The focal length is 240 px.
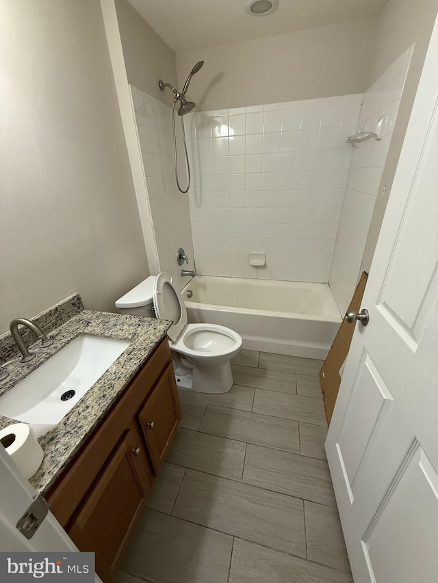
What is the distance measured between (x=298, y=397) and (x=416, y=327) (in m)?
1.20

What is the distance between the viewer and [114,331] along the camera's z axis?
1039mm

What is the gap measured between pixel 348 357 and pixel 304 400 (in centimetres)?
74

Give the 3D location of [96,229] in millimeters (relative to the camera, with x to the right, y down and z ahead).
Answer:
(-681, -347, 1317)

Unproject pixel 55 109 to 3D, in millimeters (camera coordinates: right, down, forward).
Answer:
(-725, -808, 1045)

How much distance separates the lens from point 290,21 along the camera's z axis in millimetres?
1535

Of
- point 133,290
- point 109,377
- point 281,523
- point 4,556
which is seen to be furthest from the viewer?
point 133,290

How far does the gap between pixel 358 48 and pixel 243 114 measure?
83 centimetres

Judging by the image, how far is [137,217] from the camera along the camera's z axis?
1.66 metres

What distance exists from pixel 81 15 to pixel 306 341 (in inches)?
92.0

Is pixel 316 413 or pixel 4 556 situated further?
pixel 316 413

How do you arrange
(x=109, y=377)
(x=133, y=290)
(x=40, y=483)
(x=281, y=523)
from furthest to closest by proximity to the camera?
(x=133, y=290), (x=281, y=523), (x=109, y=377), (x=40, y=483)

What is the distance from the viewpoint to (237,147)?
203 centimetres

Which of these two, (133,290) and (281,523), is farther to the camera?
(133,290)

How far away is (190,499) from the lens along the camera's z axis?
1.15 metres

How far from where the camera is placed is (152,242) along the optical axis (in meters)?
1.76

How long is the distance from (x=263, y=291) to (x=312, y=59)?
5.95ft

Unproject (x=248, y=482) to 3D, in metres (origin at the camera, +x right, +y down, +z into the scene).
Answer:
(0.15, 0.97, 1.20)

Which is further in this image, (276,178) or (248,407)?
(276,178)

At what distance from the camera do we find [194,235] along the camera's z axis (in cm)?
245

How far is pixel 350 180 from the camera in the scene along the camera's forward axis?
1.84 m

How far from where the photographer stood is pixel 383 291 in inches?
30.1

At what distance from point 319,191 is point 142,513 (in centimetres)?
242
